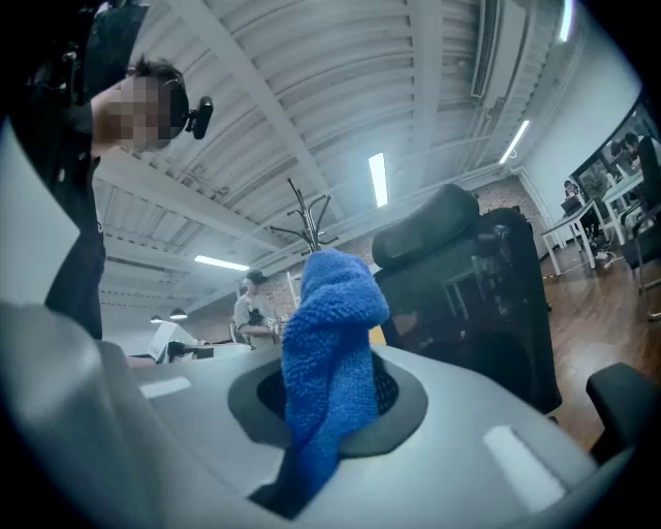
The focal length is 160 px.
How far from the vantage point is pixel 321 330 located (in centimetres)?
6.2

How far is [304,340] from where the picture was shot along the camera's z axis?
0.061 m

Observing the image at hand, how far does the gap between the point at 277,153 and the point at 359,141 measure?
1.075m

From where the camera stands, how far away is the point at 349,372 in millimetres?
61

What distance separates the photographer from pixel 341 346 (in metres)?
0.064

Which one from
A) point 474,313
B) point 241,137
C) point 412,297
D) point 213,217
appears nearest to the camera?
point 474,313

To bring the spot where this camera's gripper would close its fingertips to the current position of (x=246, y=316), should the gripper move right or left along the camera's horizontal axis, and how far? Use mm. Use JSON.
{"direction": "left", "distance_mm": 761}

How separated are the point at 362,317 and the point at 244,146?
6.814 feet

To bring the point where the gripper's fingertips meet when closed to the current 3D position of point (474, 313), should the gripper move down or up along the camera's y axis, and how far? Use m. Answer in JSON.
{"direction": "down", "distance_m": 0.072}

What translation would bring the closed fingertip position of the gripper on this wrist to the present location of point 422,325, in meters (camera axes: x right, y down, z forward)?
(0.260, 0.128, 0.280)

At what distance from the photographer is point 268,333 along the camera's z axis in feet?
3.973

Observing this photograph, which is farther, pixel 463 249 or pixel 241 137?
pixel 241 137

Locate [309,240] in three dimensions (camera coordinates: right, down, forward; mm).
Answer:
(-114, -103, 745)

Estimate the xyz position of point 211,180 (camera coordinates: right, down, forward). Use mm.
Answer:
(-1533, -1025, 1547)

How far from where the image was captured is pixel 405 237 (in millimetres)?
482

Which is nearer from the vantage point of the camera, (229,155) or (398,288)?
(398,288)

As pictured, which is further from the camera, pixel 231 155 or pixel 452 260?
pixel 231 155

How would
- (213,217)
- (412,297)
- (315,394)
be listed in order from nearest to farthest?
1. (315,394)
2. (412,297)
3. (213,217)

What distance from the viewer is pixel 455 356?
0.966 feet

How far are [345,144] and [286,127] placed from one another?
2.759 feet

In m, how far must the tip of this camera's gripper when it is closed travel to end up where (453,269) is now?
0.412

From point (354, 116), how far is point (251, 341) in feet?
8.556

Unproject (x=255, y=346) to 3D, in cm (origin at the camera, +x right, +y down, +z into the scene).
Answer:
(-69.1, 76.3, 121.8)

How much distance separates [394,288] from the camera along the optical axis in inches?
19.15

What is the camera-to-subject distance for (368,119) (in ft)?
4.813

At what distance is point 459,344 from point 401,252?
313 millimetres

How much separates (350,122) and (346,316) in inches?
86.25
